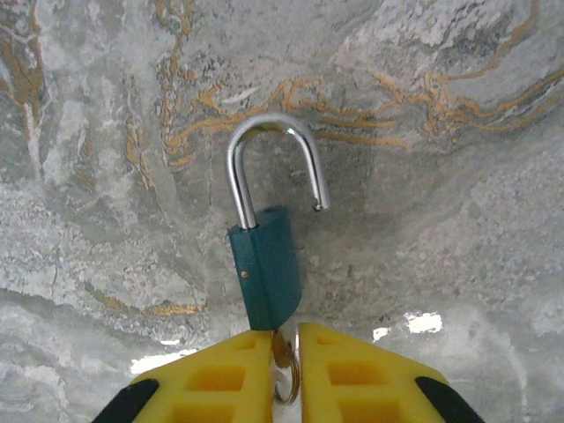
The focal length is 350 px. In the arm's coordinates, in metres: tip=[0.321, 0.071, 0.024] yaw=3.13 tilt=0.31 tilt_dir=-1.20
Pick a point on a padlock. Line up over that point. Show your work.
Padlock: at (263, 247)
Going straight down, the gripper lands at: (291, 322)
Offset right in the picture ~ -0.003 m
Offset up in the picture ~ 0.029 m
Picture right, in the arm's axes = (cos(yaw), sin(yaw)) = (cos(3.13), sin(3.13)) = (-1.000, 0.012)
Picture up, in the arm's axes = (-sin(yaw), cos(yaw)) = (-0.012, -1.000)
Move = offset right * picture right + offset up * picture up = -0.003 * (-1.000, 0.012) + 0.029 * (-0.012, -1.000) = (0.003, -0.029) m
Goal = tip + move = (0.321, 0.071) + (0.003, -0.029) = (0.324, 0.042) m
Length of the move = sqrt(0.003**2 + (-0.029)**2) = 0.029 m
Lined up before moving (within 0.02 m)? 0.029 >= 0.02, so no
